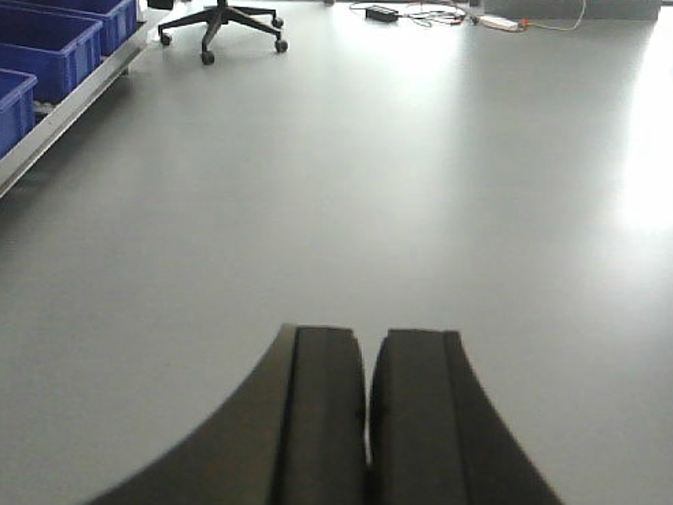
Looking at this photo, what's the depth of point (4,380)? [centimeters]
Close to 147.9 cm.
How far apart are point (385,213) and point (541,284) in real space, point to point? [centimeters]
Somewhere around 50.2 cm.
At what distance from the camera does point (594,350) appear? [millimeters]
Approximately 1477 mm.
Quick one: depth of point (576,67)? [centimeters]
The depth is 283.4 cm.
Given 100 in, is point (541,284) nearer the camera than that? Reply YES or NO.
YES
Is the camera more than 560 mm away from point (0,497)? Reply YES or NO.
YES
